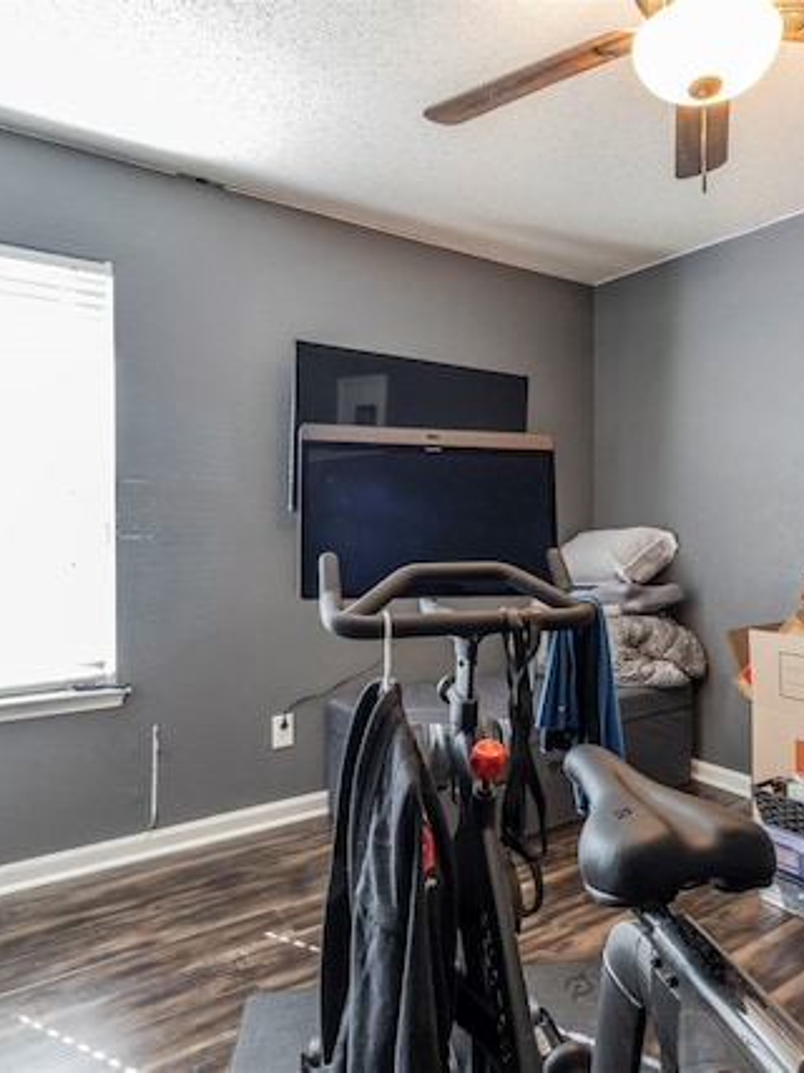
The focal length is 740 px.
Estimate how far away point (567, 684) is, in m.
1.274
